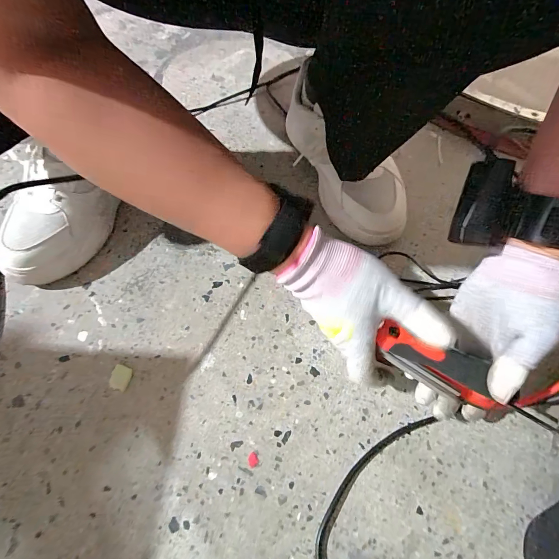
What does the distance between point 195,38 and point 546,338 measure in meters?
0.744

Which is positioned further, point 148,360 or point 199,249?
point 199,249

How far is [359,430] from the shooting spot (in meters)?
0.319

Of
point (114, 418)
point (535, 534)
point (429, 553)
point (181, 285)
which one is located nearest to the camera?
point (535, 534)

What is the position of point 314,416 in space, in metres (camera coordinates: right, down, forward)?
(0.034, 0.133, 0.325)

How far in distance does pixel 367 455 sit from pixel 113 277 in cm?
33.1

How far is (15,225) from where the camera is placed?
1.119ft

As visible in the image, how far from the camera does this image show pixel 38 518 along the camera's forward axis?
0.910 feet

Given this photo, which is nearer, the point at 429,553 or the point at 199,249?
the point at 429,553

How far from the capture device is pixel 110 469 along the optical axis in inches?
11.74

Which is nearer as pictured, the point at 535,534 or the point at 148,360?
the point at 535,534

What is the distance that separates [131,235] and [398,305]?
33.3 centimetres

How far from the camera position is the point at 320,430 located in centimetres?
31.9

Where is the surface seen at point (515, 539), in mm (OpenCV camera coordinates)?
(198, 218, 281)

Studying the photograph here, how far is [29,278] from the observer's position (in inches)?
14.19

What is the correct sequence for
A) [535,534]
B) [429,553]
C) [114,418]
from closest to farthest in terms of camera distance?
[535,534], [429,553], [114,418]

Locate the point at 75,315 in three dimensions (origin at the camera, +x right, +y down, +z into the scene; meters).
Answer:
(-0.222, 0.039, 0.364)

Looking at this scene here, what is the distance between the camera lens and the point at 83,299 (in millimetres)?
372

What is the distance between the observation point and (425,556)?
27.5cm

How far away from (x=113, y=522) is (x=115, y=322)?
7.18 inches

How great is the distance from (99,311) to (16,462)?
149mm

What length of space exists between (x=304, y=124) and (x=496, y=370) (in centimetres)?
33.8

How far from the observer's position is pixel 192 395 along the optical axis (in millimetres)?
331
